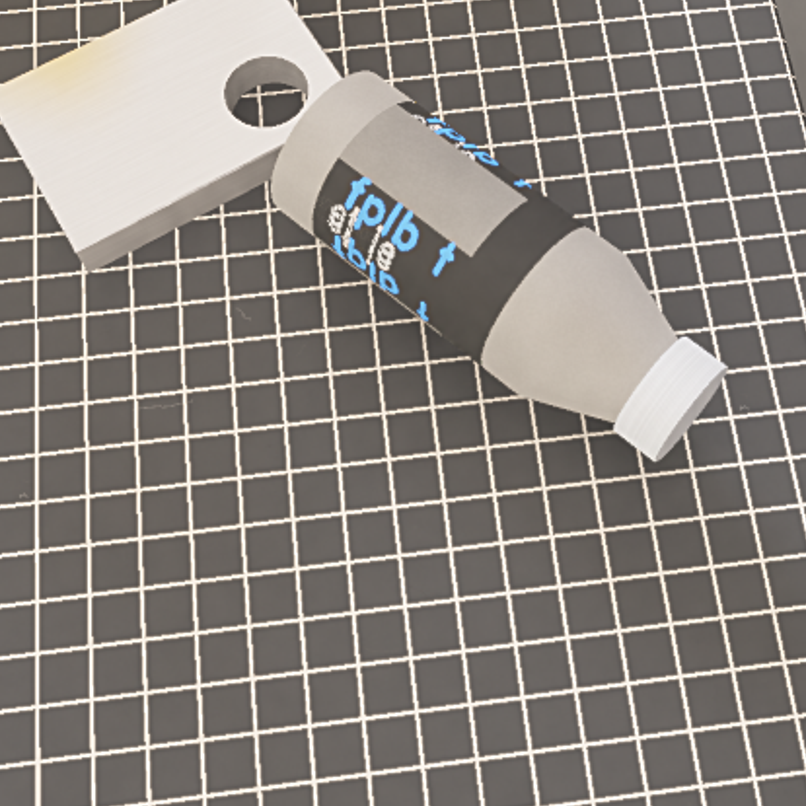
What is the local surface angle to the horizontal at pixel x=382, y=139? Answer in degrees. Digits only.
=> 2
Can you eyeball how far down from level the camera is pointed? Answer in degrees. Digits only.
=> 69
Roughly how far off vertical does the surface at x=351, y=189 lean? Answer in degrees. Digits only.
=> 52
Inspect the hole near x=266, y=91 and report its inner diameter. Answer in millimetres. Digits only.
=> 24
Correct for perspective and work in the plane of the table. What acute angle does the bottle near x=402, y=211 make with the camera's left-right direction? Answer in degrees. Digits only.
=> 41
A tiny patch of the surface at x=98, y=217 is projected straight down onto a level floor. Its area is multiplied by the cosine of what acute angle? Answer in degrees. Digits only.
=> 0
